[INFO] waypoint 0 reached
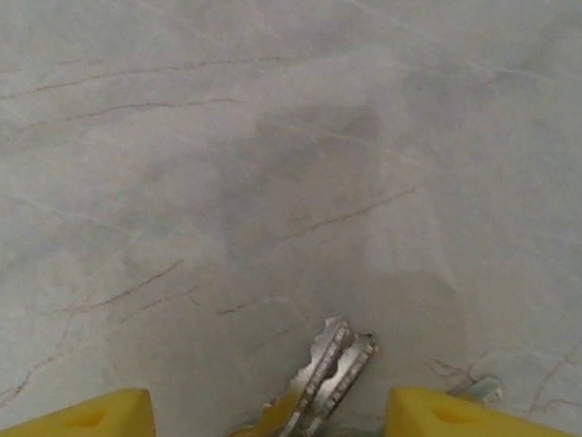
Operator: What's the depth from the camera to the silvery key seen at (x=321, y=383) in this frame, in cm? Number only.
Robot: 10.3
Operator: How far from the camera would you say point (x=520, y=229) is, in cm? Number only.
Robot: 10.2
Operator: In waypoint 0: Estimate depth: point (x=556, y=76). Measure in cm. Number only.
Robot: 10.0
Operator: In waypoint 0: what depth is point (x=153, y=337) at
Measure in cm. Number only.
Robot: 10.4
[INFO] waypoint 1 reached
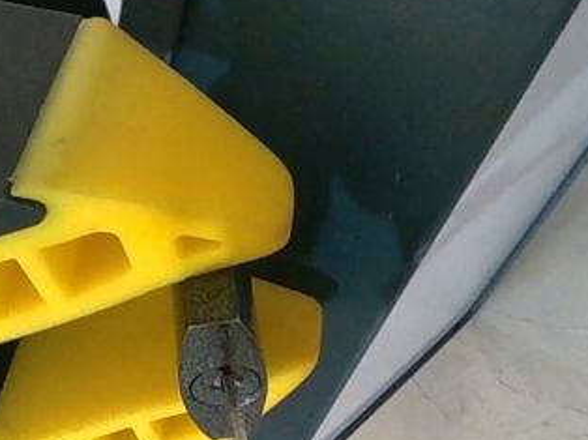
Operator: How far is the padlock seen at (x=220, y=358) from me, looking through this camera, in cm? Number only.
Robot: 10.4
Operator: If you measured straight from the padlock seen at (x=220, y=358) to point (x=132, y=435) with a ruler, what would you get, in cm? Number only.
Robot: 4.0
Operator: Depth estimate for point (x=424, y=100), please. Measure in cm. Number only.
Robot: 11.1
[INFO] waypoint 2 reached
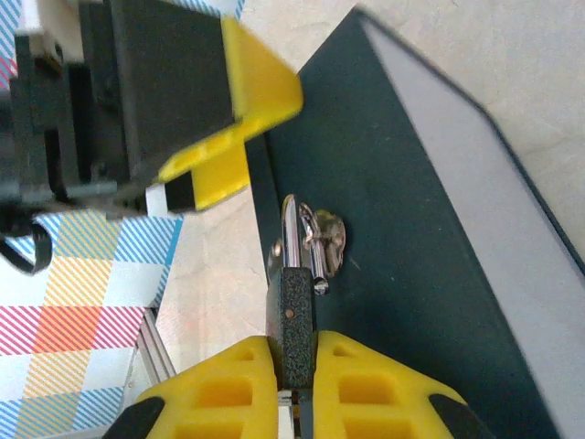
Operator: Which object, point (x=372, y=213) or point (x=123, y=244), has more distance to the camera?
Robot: point (x=123, y=244)
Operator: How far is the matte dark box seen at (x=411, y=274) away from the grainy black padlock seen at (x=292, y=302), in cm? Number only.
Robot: 3.2
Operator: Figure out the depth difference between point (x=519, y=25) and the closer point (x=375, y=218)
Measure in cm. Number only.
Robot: 9.9
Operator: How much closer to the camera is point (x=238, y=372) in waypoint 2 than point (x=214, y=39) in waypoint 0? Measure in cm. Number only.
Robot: 2.7
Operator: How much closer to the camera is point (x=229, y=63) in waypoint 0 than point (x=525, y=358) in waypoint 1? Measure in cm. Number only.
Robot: 14.7
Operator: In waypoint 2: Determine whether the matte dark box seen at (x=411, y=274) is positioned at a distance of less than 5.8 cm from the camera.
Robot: No.
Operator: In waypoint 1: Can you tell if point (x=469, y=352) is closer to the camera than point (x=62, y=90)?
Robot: No.
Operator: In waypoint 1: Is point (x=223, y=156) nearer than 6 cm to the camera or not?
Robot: No.
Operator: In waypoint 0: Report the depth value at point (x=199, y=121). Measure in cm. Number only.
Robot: 10.0
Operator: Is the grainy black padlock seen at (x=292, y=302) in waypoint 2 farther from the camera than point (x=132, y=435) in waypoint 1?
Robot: No.
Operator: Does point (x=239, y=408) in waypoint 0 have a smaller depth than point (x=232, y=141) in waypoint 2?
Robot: Yes.
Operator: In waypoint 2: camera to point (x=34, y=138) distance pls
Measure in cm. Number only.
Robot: 11.4
